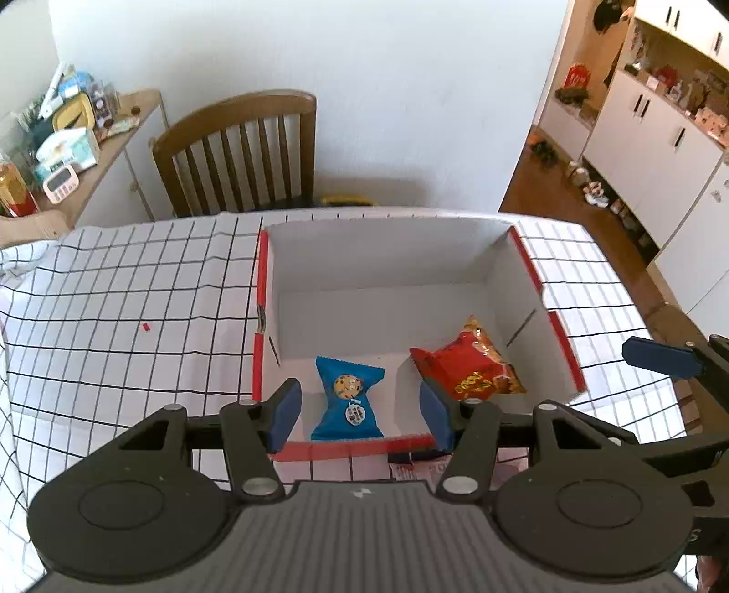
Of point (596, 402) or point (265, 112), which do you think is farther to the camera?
point (265, 112)

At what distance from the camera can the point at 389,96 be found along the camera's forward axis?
94.5cm

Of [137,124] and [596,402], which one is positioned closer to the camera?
[596,402]

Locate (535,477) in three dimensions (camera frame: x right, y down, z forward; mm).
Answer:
(36, 36, 57)

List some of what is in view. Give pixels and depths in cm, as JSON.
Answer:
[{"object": "blue pack", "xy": [348, 397], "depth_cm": 30.6}, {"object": "box", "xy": [497, 297], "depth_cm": 40.8}]

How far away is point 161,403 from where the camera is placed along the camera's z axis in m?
0.322

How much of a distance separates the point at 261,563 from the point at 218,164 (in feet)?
3.207

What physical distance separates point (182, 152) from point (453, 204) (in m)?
1.064

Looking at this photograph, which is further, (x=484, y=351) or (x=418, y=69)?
(x=418, y=69)

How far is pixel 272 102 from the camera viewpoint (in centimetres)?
75.8

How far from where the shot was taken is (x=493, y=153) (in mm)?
1166

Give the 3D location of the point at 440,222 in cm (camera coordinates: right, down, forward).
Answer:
(8.6, -8.8, 35.7)

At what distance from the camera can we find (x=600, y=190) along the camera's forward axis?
6.262 ft

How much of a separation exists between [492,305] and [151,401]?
1.414 ft

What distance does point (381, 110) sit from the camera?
985 mm

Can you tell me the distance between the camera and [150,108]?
728 mm

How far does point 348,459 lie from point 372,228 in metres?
0.236

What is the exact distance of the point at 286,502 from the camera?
55 mm
